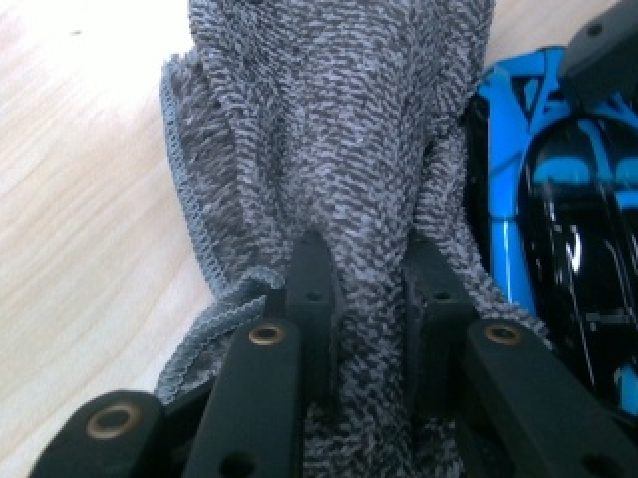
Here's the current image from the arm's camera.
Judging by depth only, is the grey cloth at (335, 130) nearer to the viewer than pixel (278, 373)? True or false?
false
